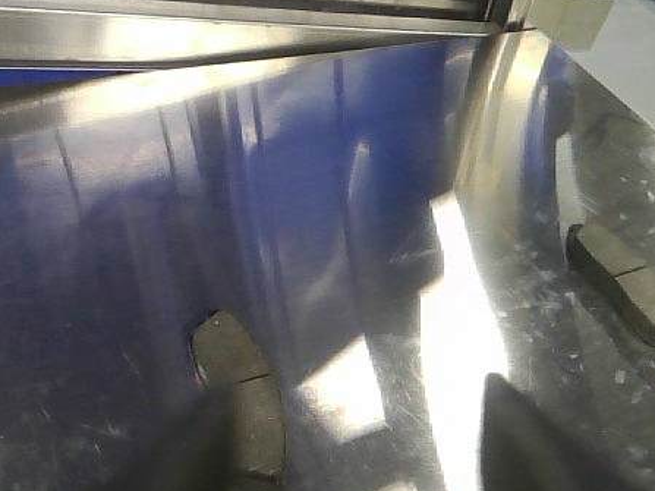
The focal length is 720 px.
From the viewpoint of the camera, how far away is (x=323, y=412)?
0.374m

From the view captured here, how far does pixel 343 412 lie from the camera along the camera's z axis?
375 millimetres

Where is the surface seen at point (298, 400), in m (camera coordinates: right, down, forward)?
(-0.015, 0.081, 0.377)

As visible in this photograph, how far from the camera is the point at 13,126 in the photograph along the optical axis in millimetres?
511

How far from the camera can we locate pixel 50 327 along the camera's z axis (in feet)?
1.291

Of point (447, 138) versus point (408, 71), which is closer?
point (447, 138)

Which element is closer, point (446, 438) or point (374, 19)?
point (446, 438)

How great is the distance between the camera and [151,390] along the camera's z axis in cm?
37.3

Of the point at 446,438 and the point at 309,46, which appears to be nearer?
the point at 446,438

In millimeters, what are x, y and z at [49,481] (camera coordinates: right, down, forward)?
(-125, 107, 333)

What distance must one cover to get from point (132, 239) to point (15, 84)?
0.193m

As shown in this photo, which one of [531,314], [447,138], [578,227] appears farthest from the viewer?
[447,138]

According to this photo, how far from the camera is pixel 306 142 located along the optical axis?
1.772ft

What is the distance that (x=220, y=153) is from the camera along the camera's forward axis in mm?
518

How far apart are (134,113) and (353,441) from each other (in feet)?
1.004

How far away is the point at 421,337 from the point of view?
0.416m

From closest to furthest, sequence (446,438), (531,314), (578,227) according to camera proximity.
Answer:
(446,438) < (531,314) < (578,227)

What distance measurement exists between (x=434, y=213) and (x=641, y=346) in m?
0.158

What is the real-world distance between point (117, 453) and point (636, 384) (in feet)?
0.931

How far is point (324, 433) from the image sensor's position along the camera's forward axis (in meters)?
0.365

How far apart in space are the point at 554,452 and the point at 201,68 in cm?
54.8

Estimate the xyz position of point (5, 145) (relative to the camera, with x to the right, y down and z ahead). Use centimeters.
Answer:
(-21.6, -6.7, 49.6)

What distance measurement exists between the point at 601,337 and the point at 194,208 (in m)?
0.269
